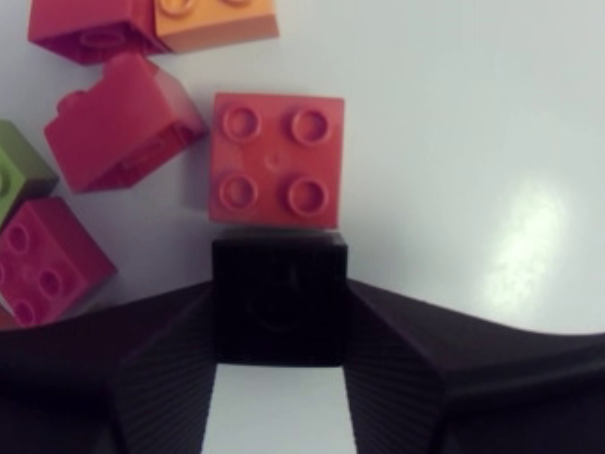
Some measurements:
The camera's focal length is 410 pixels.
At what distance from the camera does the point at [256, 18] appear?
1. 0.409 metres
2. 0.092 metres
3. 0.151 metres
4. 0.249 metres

2

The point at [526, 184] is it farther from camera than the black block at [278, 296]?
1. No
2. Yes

2

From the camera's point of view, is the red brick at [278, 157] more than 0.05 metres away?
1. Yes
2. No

1

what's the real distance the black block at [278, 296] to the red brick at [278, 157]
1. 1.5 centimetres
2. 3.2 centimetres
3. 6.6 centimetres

2

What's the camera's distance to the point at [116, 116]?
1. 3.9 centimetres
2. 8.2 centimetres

2

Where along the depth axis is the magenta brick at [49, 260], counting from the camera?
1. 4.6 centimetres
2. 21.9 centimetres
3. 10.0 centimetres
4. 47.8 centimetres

3

